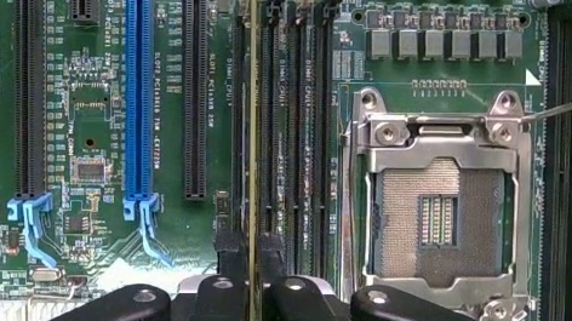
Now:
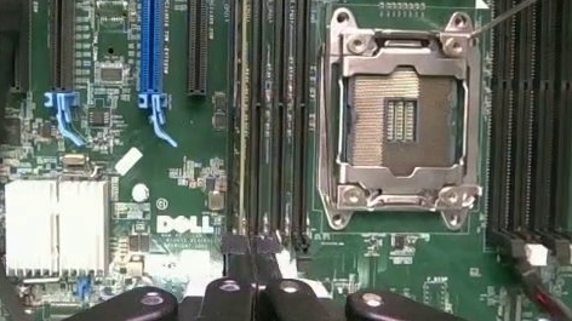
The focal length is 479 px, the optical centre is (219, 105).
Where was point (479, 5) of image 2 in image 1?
[529, 81]
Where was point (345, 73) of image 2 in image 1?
[373, 168]
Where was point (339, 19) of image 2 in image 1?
[365, 101]
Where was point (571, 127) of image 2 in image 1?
out of view
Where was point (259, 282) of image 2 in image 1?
on the gripper
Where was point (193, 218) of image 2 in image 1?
out of view
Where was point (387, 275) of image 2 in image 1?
out of view
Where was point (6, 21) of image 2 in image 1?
out of view
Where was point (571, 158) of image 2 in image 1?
out of view
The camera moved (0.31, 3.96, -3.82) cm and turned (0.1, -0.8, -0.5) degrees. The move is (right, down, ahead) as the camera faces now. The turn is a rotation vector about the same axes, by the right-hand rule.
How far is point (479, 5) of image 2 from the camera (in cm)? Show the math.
In image 1: (529, 81)
Lens distortion: small
Without the rotation = (529, 81) rotated by (-0.1, 0.8, 0.5) degrees = (539, 84)
Parallax in y = 84 - 5 = 79 px
Pixels from centre = 84 - 105 = -21 px
Depth = (focal length * move down - pixels from centre * move ahead) / parallax = (479 * 3.96 - (-21) * (-3.82)) / 79 = (1896.84 - 80.22) / 79 = 1816.62 / 79 = 23.0 cm
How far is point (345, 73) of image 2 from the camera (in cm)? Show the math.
In image 1: (373, 168)
Lens distortion: small
Without the rotation = (373, 168) rotated by (-0.1, 0.8, 0.5) degrees = (380, 171)
Parallax in y = 171 - 73 = 98 px
Pixels from centre = 171 - 105 = 66 px
Depth = (focal length * move down - pixels from centre * move ahead) / parallax = (479 * 3.96 - 66 * (-3.82)) / 98 = (1896.84 - (-252.12)) / 98 = 2148.96 / 98 = 21.9 cm
